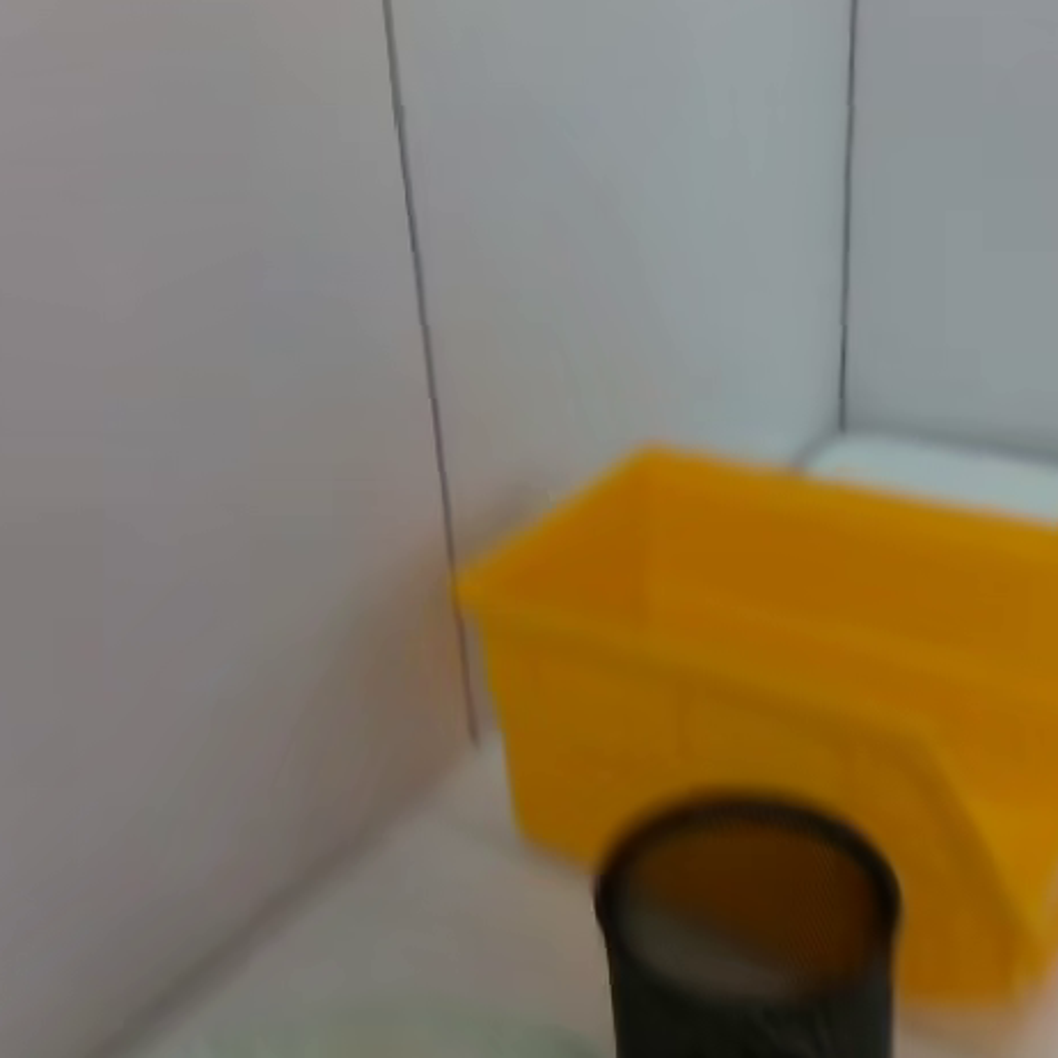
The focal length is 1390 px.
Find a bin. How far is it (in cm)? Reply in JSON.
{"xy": [820, 738], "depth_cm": 44.0}
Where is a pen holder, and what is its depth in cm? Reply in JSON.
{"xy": [749, 924], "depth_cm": 43.4}
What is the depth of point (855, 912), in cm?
40.0
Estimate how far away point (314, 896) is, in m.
0.554
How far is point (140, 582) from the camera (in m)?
0.453
